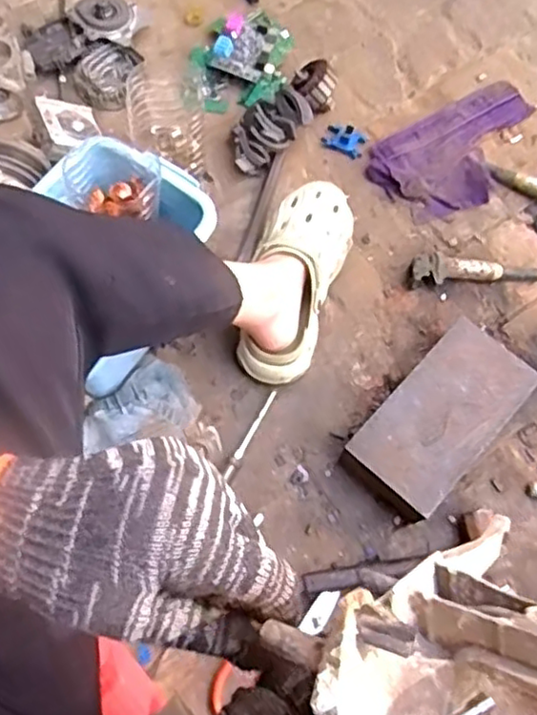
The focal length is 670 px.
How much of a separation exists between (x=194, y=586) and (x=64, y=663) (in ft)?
0.884

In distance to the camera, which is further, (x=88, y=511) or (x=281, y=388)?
(x=281, y=388)

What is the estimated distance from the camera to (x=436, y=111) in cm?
99.7

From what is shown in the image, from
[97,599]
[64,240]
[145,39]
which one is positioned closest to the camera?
[97,599]

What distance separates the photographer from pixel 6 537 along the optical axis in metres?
0.258

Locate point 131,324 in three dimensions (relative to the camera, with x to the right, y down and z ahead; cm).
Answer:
(-12.0, -2.9, 58.5)

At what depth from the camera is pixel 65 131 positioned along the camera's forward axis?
909mm

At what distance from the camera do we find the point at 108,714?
1.751ft

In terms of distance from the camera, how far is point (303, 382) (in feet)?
2.810

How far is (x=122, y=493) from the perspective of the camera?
10.41 inches

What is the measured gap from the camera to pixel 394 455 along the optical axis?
2.545 feet

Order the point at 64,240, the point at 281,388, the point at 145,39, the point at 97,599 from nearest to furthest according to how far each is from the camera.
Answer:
the point at 97,599, the point at 64,240, the point at 281,388, the point at 145,39

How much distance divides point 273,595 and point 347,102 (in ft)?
2.879

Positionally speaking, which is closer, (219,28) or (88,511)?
(88,511)

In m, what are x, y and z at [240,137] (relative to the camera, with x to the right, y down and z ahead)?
(-0.039, -0.302, 0.925)

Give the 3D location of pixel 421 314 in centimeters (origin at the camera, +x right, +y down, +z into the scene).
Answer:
(19.9, -5.7, 89.4)

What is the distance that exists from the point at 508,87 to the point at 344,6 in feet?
0.919

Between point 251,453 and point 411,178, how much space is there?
0.437 metres

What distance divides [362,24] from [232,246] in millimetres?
422

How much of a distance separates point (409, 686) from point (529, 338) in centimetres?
72.0

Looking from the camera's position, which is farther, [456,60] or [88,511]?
[456,60]

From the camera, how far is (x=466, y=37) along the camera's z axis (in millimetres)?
1026

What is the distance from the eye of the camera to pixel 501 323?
2.914ft
